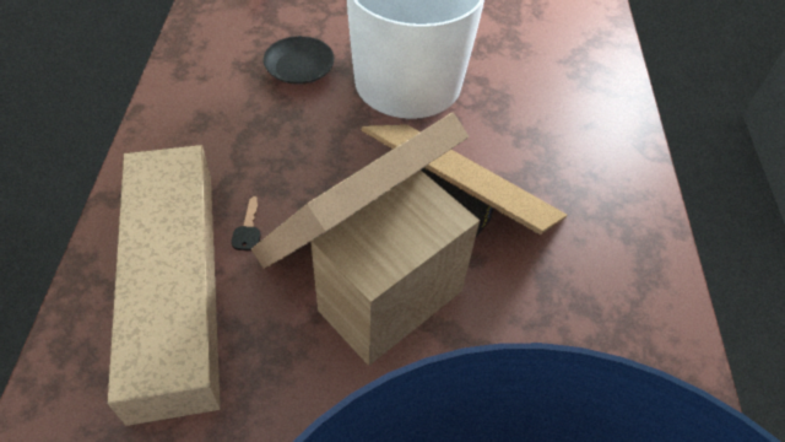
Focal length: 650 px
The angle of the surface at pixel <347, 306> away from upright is 0 deg.
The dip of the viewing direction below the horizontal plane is 53 deg.
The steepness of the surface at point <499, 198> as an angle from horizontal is 35 deg.
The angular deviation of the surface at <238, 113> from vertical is 90 deg.
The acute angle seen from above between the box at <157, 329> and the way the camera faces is 14 deg.
